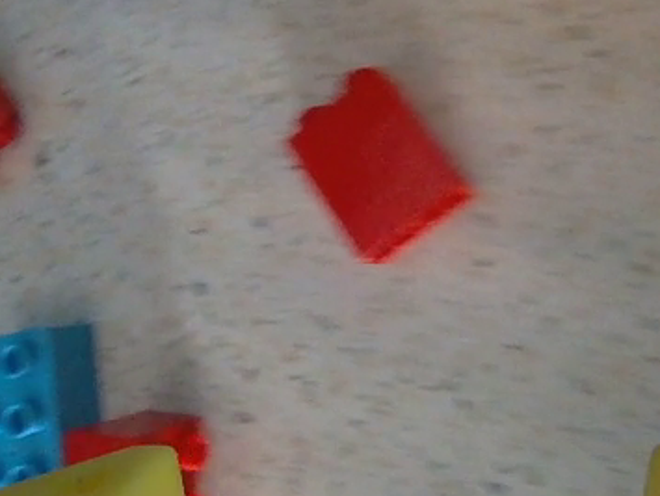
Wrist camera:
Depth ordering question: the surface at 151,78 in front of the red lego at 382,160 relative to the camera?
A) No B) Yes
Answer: A
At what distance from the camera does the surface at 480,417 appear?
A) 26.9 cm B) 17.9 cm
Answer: B
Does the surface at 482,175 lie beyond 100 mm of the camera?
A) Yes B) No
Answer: A
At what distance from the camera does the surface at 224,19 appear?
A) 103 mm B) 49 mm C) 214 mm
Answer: C
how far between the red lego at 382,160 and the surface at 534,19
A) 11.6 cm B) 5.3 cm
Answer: B
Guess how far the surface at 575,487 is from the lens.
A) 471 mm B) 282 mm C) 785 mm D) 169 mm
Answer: D
